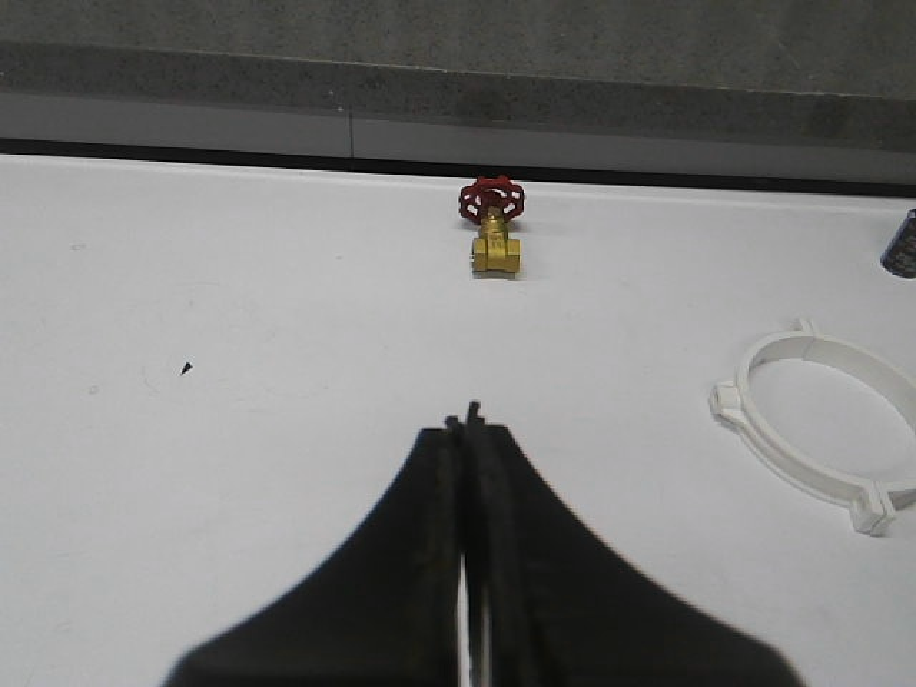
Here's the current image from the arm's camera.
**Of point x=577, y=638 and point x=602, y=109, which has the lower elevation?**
point x=602, y=109

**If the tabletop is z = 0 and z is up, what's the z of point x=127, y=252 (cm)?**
about 0 cm

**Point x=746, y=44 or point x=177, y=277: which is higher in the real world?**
point x=746, y=44

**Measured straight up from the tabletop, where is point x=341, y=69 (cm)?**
about 9 cm

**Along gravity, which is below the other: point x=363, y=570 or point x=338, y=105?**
point x=338, y=105

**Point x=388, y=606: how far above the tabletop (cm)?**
about 27 cm

